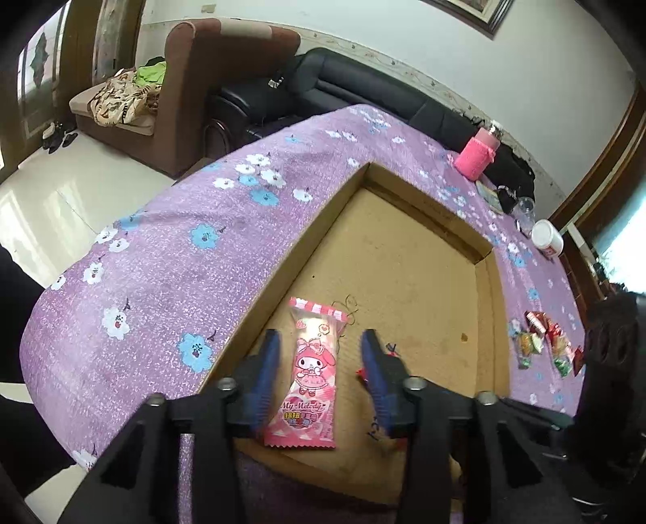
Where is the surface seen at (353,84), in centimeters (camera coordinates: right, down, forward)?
(19.5, -113.4, 118.3)

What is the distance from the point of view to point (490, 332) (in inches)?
8.23

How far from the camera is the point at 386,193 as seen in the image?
29.3cm

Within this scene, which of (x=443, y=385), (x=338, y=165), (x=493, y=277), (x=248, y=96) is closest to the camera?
(x=443, y=385)

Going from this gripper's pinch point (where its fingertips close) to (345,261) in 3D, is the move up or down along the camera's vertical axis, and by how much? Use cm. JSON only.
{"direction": "up", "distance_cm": 4.3}

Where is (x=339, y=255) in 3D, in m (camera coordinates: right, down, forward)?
(0.016, -0.013, 0.213)

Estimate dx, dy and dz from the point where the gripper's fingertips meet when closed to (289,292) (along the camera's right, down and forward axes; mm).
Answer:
(-22, -19, 44)

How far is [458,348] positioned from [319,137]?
332mm

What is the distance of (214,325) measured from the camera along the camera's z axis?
0.140 m

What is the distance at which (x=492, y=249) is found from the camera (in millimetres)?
276

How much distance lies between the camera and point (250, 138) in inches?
41.74

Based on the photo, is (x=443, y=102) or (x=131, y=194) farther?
(x=443, y=102)

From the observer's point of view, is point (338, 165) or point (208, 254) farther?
point (338, 165)

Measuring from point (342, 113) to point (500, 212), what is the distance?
456 millimetres

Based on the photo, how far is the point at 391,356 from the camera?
95mm

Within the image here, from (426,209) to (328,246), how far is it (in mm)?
155

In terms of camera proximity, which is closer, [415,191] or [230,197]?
[230,197]

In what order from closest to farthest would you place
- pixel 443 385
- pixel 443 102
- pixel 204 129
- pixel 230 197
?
pixel 443 385 → pixel 230 197 → pixel 204 129 → pixel 443 102

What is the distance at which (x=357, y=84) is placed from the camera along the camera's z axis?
46.29 inches

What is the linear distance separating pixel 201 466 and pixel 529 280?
20.45 inches

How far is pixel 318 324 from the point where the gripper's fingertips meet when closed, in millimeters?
18

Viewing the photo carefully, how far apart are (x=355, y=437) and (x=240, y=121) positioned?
1.289 metres

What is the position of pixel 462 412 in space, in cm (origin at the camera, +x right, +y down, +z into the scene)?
(4.6, 4.6, 6.2)

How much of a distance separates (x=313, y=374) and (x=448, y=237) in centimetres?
26.3

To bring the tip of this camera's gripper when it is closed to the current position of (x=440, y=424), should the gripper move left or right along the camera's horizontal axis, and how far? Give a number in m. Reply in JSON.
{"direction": "right", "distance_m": 0.035}

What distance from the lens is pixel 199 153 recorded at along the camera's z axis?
1.219 m

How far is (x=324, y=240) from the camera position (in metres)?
0.217
